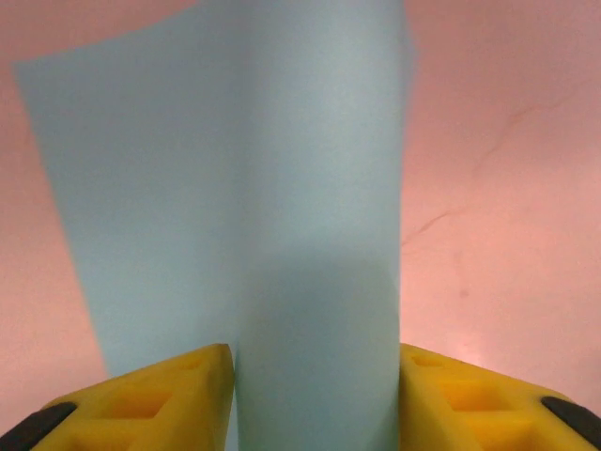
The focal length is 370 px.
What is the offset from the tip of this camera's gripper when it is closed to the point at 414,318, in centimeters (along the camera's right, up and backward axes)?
(4.5, -0.4, -5.9)

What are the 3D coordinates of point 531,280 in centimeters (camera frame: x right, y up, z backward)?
(10.4, -2.5, -16.5)

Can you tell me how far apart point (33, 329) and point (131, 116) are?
0.077 metres

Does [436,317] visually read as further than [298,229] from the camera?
Yes

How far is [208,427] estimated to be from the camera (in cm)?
7.4

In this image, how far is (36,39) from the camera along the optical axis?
111 millimetres

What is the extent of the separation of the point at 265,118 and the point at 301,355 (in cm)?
4.5

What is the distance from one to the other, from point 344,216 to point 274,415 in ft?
0.127

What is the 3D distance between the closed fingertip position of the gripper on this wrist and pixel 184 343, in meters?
0.058

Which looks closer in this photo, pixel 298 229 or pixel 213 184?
pixel 298 229

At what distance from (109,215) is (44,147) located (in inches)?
1.10

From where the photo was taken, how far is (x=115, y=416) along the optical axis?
6.6cm

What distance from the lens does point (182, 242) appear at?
0.418 ft

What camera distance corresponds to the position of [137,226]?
12.3cm

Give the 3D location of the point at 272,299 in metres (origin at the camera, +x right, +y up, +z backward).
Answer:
(-0.005, -0.014, -0.069)

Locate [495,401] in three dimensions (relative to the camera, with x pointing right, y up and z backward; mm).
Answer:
(36, -33, -68)

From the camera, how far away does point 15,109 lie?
0.112 metres

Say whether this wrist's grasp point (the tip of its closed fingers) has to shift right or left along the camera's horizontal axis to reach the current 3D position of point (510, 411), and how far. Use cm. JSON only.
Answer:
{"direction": "right", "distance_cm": 3.3}

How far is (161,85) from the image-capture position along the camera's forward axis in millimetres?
120

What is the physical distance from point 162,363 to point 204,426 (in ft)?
0.056

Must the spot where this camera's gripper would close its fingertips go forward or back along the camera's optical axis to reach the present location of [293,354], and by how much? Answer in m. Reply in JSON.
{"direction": "back", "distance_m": 0.027}

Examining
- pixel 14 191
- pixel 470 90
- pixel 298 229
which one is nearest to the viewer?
pixel 298 229

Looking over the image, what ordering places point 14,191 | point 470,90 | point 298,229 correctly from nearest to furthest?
point 298,229 < point 14,191 < point 470,90

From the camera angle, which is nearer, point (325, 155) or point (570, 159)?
point (325, 155)

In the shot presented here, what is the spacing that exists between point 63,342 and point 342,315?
10.5 centimetres

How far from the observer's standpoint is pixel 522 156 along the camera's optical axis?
15.6cm

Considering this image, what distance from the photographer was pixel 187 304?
0.427ft
